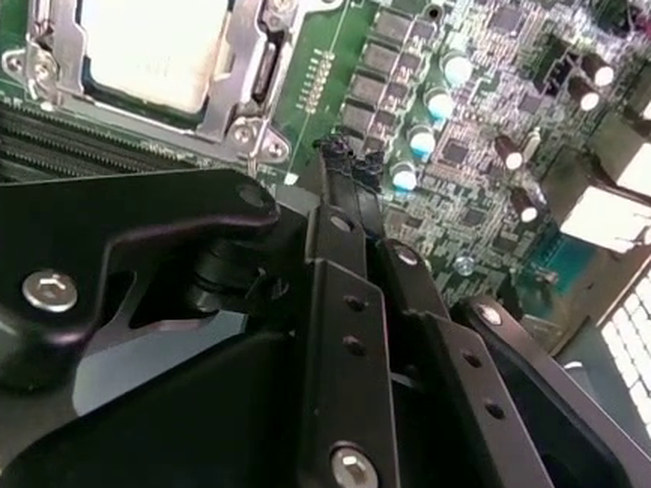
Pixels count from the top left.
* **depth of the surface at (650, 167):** 7in
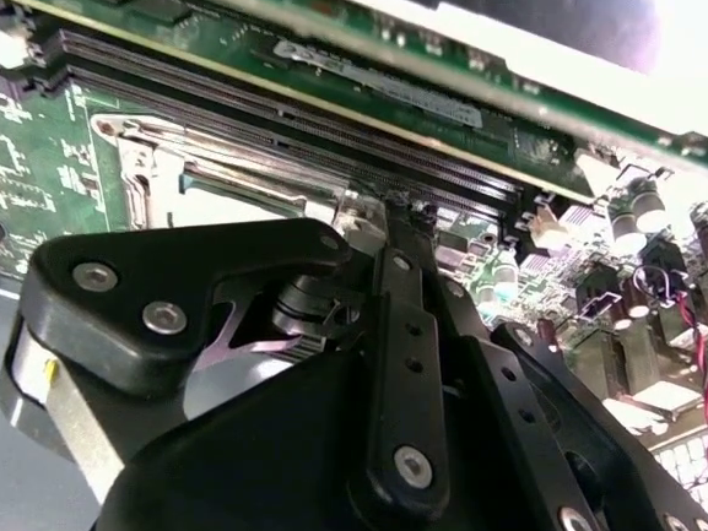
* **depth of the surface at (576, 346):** 8in
